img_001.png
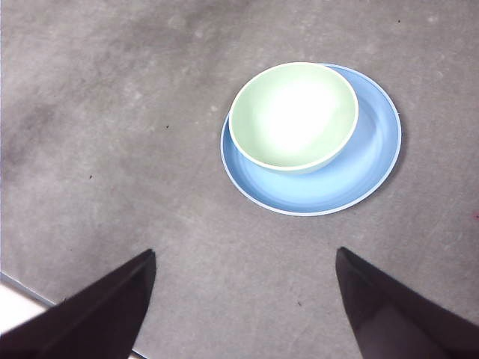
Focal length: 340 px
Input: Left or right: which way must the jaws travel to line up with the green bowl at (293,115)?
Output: My answer: right.
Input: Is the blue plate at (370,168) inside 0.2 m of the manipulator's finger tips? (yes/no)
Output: No.
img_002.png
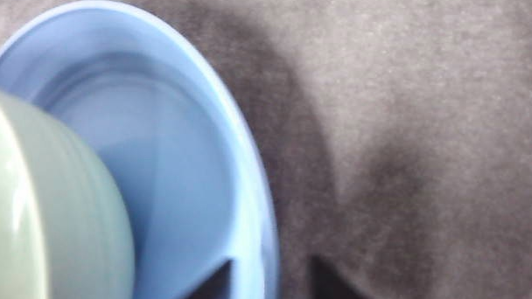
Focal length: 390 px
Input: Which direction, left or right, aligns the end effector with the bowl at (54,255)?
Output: Left, no doubt.
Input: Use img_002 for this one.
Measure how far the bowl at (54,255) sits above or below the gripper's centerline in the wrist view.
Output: 0.014 m up.
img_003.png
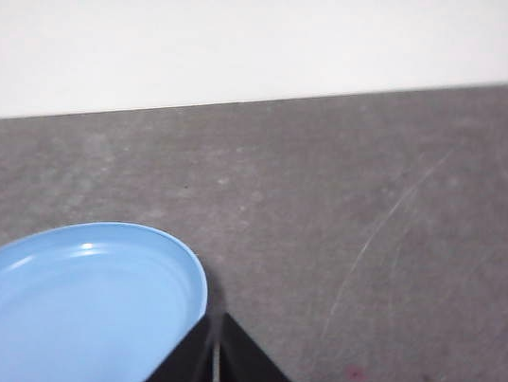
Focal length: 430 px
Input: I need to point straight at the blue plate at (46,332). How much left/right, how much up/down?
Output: Needs 0.116 m left and 0.103 m down to point at the blue plate at (46,332).
